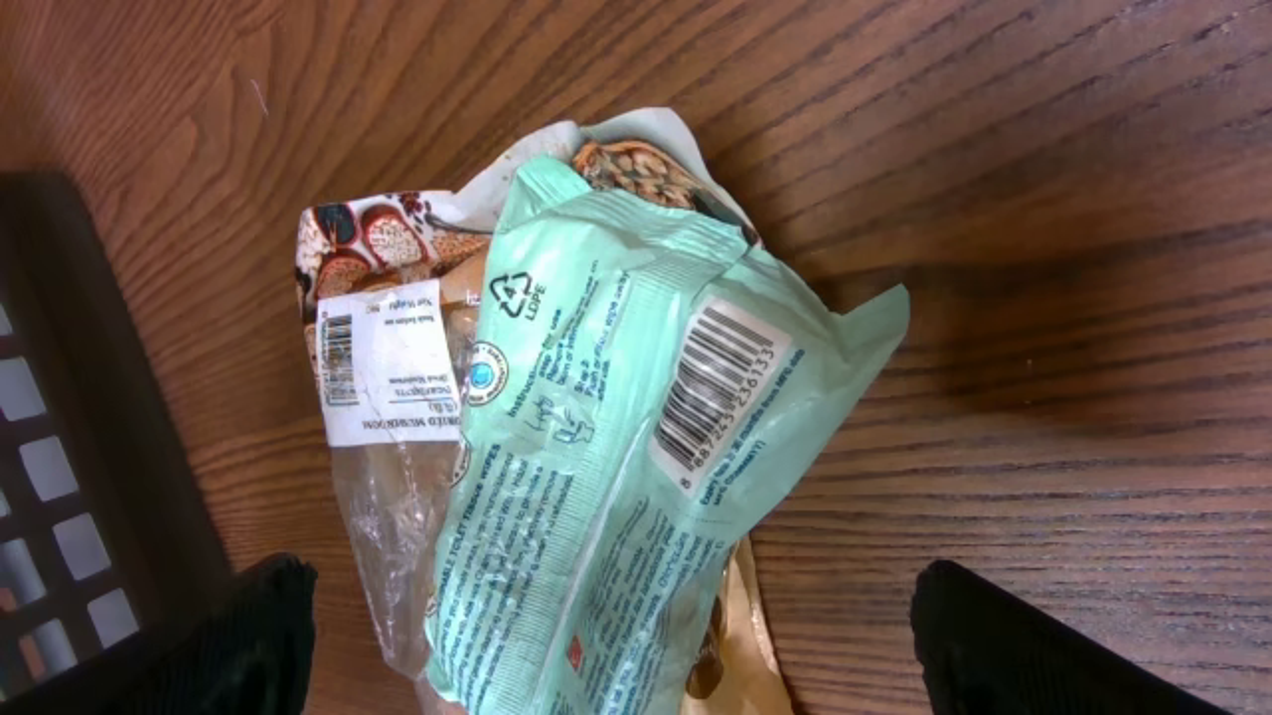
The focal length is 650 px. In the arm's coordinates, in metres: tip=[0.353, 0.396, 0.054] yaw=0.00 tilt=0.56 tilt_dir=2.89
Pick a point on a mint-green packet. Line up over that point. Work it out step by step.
Mint-green packet: pixel (636, 437)
Going straight down, the gripper lands at: (664, 554)
Gap right in the image ≈ -0.012 m
Gap up in the image ≈ 0.013 m
Image right, in the arm's axes = (cos(yaw), sin(yaw)) = (cos(0.00), sin(0.00)) = (1.000, 0.000)
Image up, in the arm's axes = (-sin(yaw), cos(yaw)) = (0.000, 1.000)
Move = gap right × image right + gap up × image up = -0.012 × (1.000, 0.000) + 0.013 × (0.000, 1.000) = (-0.012, 0.013) m
New position = tip + move = (0.353, 0.396) + (-0.012, 0.013) = (0.341, 0.409) m
Distance to move = √((-0.012)² + 0.013²) = 0.018 m
Lined up before moving (within 0.02 m)? 0.018 < 0.02, so yes
